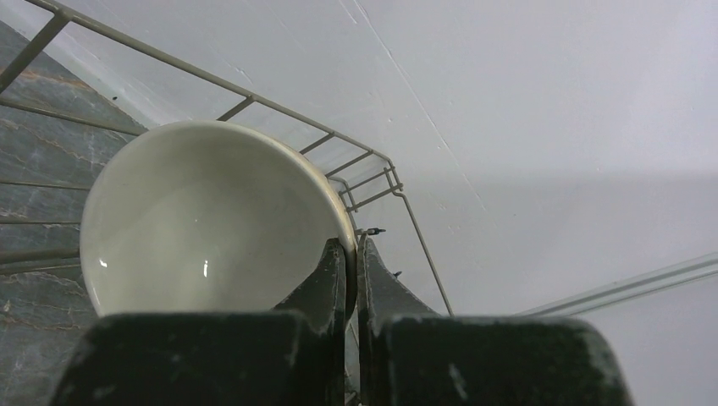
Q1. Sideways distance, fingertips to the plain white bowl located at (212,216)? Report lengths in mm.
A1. That's 67 millimetres to the left.

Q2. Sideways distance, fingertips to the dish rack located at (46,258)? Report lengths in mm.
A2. That's 208 millimetres to the left.

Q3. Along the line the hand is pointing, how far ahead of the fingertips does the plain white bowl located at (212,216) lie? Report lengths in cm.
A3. About 2.3 centimetres.

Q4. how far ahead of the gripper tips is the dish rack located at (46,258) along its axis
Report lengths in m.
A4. 0.044 metres along the approach axis.

